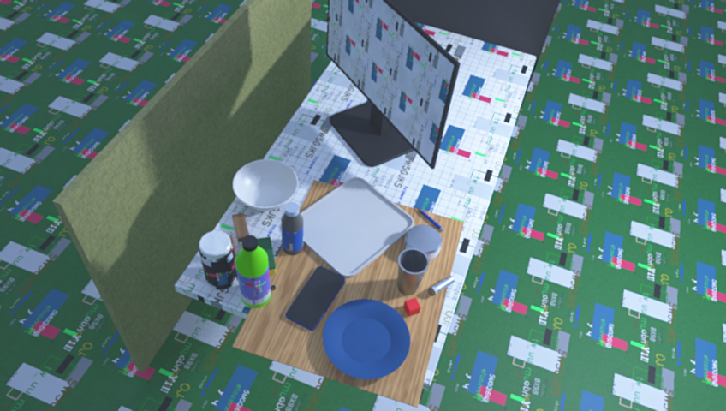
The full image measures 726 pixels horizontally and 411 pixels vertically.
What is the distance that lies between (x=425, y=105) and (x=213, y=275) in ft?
1.955

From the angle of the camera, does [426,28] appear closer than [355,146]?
No

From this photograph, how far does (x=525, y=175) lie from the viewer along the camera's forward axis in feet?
8.043

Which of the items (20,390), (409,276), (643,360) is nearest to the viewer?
(409,276)

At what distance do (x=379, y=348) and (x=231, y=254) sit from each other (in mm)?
359

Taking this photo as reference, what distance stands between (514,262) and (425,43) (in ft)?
3.731

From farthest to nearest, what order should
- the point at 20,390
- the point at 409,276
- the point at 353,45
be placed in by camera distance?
the point at 20,390 → the point at 353,45 → the point at 409,276

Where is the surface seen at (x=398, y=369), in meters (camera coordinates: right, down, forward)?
(0.072, 0.331, 1.206)

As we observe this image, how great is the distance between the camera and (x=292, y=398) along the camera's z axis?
1.786 m

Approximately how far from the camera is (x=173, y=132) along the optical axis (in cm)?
150.7

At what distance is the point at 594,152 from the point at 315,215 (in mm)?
1604

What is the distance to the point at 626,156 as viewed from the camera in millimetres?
2570

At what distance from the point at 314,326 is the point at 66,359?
100.2cm

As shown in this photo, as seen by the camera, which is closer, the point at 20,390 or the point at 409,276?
the point at 409,276

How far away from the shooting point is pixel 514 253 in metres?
2.194

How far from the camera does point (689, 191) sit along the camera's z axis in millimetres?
2464

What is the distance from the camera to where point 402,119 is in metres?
1.465

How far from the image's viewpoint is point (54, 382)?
1.763 meters

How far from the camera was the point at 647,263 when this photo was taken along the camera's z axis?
2.211 metres

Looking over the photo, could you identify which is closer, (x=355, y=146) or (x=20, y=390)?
(x=355, y=146)

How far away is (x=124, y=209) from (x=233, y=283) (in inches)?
13.54

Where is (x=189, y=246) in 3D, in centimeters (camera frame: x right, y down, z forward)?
(-52.7, 12.4, 181.7)

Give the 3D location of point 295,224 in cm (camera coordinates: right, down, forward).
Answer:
(-14.4, 4.1, 128.2)
